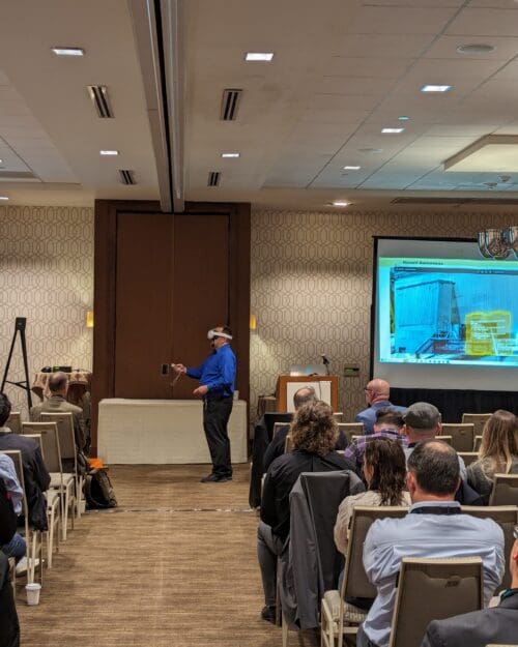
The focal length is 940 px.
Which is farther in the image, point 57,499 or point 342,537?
point 57,499

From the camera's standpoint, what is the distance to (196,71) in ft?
21.2

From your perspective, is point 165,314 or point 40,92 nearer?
point 40,92

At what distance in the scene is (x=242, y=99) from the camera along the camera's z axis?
709 centimetres

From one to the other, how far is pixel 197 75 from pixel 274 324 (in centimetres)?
765

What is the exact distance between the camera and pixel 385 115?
811 cm

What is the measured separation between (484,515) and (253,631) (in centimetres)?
202

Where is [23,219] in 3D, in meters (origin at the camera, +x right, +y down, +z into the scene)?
(-3.42, -1.50, 13.64)

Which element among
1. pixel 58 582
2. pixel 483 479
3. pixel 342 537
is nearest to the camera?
pixel 342 537

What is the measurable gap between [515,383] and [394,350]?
1.90 meters

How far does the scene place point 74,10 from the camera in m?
4.97

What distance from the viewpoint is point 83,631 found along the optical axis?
5199 millimetres

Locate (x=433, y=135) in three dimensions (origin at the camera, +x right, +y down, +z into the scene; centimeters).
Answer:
(167, -180, 899)

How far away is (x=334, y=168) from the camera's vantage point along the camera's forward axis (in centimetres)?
1085

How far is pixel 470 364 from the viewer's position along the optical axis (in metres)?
13.0

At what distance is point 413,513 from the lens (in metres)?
3.27

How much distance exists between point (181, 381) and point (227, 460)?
247cm

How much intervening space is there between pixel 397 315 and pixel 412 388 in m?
1.08

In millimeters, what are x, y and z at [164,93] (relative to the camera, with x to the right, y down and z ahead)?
(-667, -1618, 6609)

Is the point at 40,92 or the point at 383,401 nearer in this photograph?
the point at 40,92

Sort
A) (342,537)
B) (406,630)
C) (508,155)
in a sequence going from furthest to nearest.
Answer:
1. (508,155)
2. (342,537)
3. (406,630)

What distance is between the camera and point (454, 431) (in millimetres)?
8039

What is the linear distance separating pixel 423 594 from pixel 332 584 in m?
1.57
